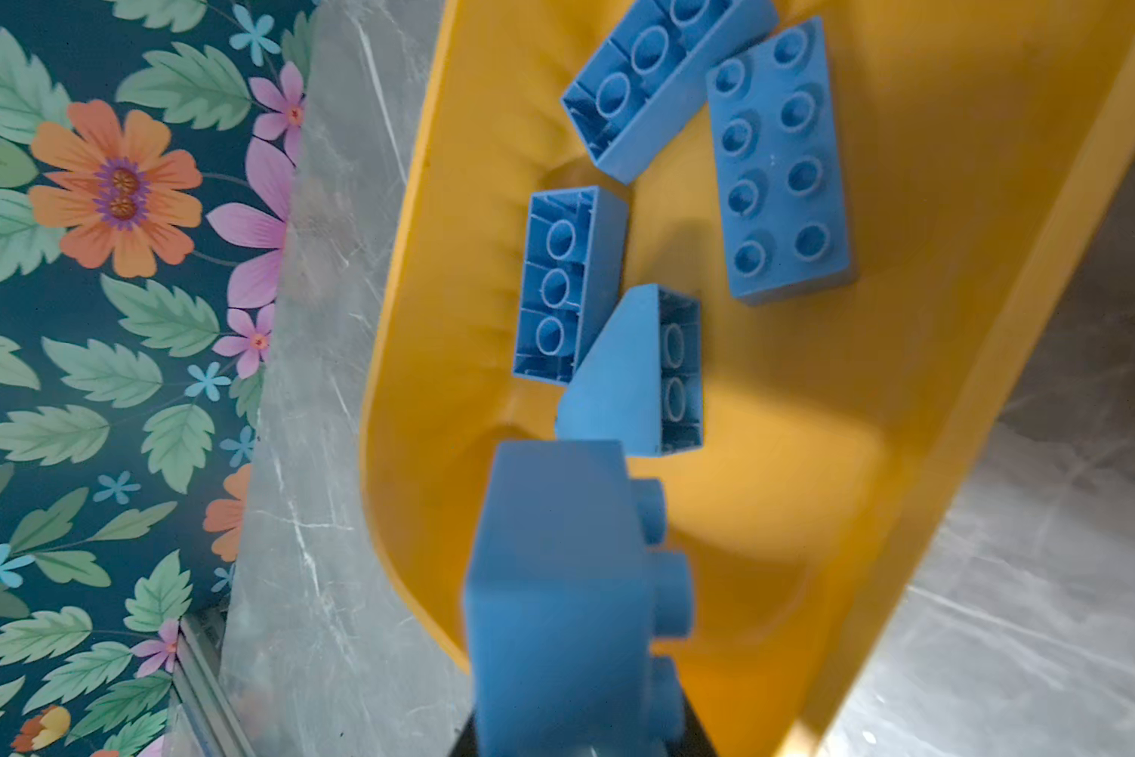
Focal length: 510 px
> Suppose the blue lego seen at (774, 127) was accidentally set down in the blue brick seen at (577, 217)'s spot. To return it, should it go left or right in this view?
right
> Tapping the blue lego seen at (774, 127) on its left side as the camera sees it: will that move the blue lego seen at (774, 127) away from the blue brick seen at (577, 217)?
yes
